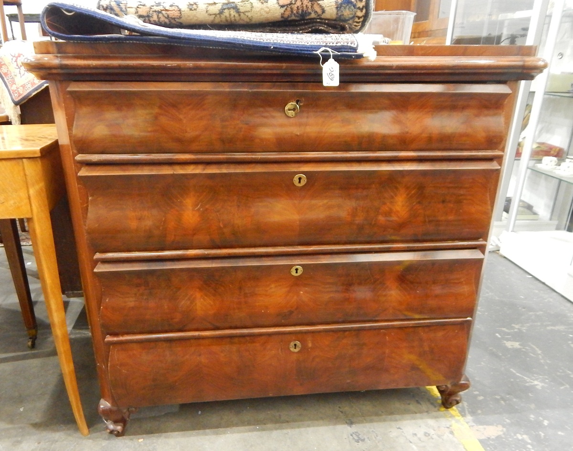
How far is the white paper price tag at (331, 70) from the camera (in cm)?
79.8
